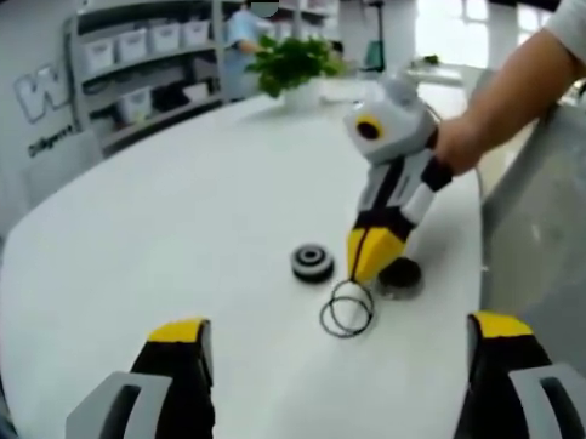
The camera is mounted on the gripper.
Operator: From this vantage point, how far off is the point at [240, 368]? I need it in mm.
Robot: The camera is separated from the point at [240, 368] by 185 millimeters.
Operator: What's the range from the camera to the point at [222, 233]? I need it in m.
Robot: The point at [222, 233] lies at roughly 0.341 meters from the camera.
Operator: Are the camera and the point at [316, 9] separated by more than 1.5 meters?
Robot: yep
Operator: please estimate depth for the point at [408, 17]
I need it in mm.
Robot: From the viewpoint of this photo, the point at [408, 17] is 3356 millimeters away.
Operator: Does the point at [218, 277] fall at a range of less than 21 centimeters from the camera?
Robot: nope
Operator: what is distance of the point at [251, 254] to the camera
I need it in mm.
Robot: The depth of the point at [251, 254] is 300 millimeters.
